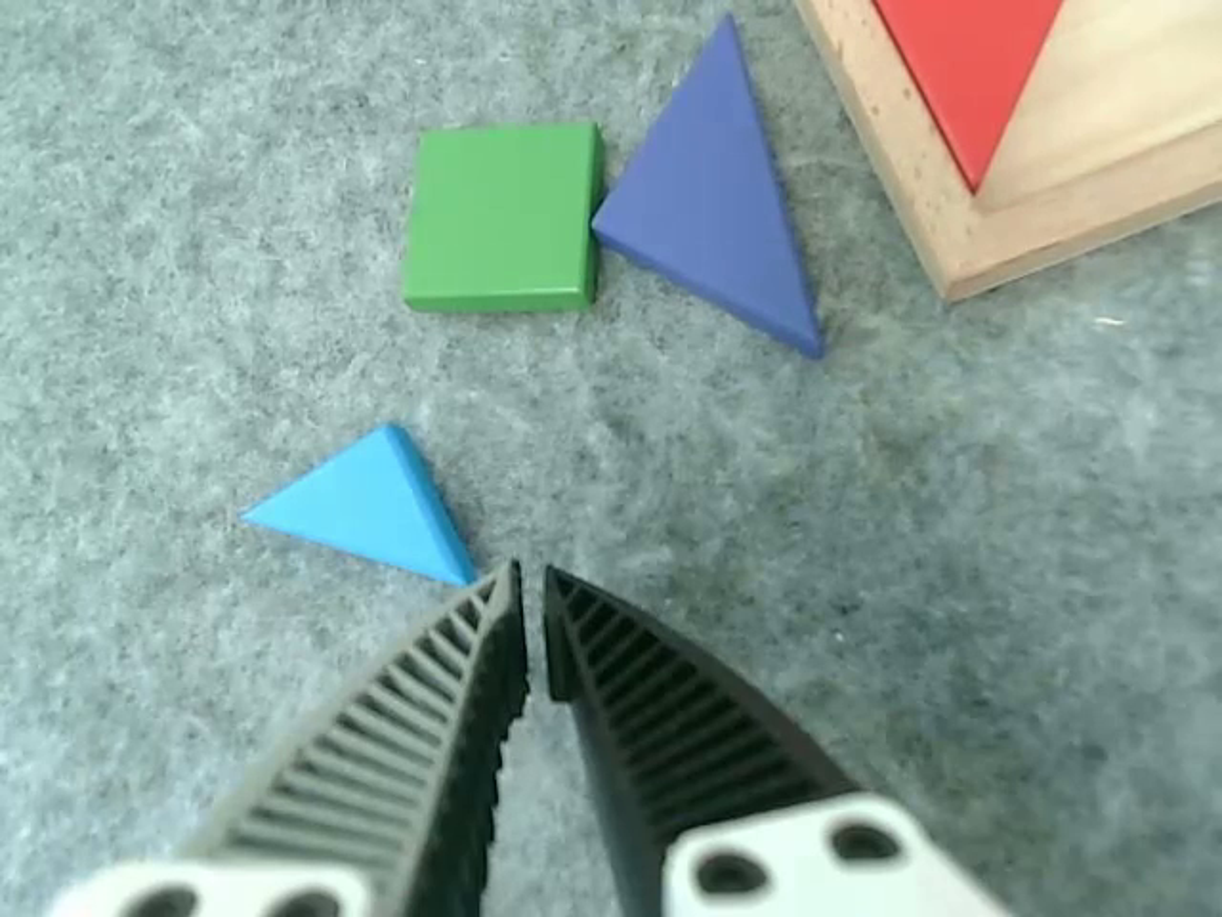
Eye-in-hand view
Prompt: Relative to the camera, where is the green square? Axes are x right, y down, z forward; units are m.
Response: (-0.018, -0.046, 0.174)

